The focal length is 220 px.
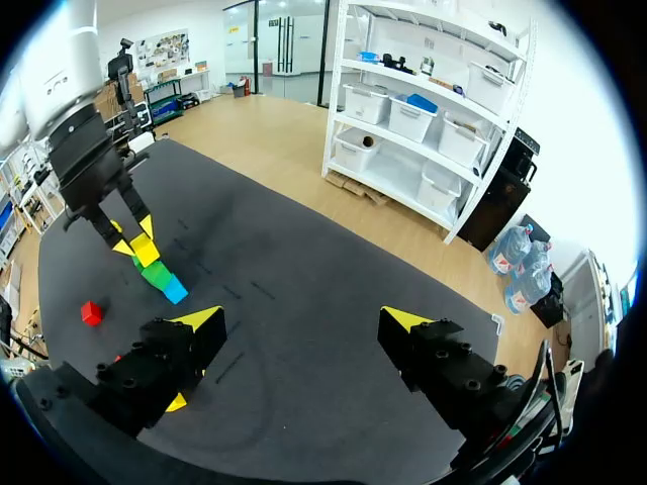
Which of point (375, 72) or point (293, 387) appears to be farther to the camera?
point (375, 72)

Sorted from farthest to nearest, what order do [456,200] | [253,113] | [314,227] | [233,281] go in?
[253,113] > [456,200] > [314,227] > [233,281]

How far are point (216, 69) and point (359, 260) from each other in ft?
13.948

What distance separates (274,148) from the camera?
194.0 centimetres

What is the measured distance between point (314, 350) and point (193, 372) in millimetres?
214

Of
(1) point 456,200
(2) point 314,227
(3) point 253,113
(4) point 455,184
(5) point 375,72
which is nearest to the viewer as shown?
(2) point 314,227

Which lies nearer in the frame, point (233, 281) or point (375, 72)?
point (233, 281)

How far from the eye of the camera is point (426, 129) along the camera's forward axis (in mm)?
997

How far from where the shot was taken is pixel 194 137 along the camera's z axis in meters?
2.069

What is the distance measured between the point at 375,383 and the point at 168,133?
3.233 m

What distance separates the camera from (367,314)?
283 millimetres

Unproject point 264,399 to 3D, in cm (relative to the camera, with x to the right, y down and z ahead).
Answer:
(-5.6, 20.0, 19.9)

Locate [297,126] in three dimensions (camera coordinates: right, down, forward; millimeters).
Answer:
(-152, -1301, 2314)

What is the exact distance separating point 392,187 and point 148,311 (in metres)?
1.488

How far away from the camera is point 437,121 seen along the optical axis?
3.753 feet

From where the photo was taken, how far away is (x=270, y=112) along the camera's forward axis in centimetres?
259.5

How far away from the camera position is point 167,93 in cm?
220.4

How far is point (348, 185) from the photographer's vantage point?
1566 mm

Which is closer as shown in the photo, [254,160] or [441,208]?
[441,208]

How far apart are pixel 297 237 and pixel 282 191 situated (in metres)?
1.226

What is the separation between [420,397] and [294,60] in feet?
12.616

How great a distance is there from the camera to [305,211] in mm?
406

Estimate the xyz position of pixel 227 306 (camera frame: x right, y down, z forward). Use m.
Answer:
(-0.118, 0.101, 0.278)
